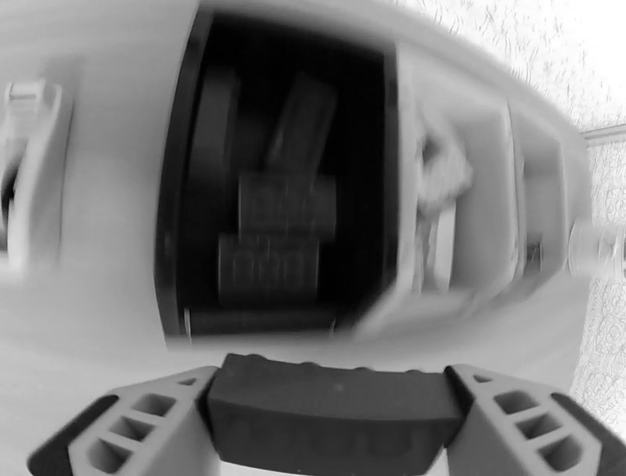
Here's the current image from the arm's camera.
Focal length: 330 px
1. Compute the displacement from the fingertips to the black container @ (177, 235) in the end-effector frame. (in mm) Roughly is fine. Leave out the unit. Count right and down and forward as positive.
-62, -26, +53
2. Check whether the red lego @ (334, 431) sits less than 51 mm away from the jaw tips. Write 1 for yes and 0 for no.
1
